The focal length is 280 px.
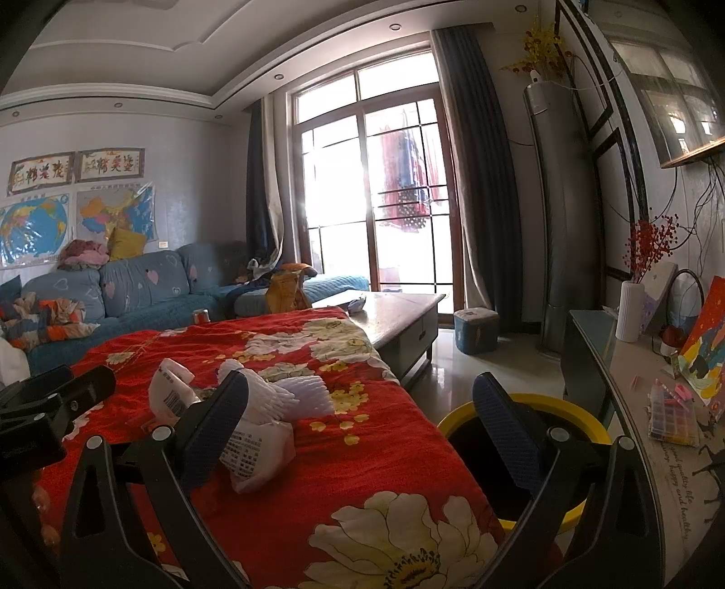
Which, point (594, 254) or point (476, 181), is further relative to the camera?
point (476, 181)

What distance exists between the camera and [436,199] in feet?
7.457

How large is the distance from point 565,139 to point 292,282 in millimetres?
1817

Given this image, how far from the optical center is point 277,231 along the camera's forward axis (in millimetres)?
2723

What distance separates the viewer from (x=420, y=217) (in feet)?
7.847

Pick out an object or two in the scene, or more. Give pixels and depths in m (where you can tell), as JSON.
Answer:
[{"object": "white vase", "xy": [630, 317]}, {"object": "blue sofa", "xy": [136, 290], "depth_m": 1.933}, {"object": "white wrapper", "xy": [268, 408], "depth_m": 0.237}, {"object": "low coffee table", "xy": [399, 313], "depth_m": 1.344}, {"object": "sideboard", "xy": [594, 345], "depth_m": 0.665}, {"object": "small blue stool", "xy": [476, 331], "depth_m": 1.673}]

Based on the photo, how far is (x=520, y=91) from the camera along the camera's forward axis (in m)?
1.420

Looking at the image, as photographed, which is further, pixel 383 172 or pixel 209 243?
pixel 209 243

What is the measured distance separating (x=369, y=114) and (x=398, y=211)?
105.1 centimetres

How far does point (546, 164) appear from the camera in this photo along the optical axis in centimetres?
129.7

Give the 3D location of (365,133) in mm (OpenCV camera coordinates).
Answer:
(49, -1596, 2360)

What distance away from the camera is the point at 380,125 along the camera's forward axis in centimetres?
230.8

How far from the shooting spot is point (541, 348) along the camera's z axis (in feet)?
5.142

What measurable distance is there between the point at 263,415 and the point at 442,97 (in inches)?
95.87

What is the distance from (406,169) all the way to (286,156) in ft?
4.361

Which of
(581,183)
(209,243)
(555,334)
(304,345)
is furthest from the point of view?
(209,243)

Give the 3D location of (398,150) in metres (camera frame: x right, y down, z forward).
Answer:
(0.348, -1.378, 2.327)

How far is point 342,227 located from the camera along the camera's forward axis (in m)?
2.762
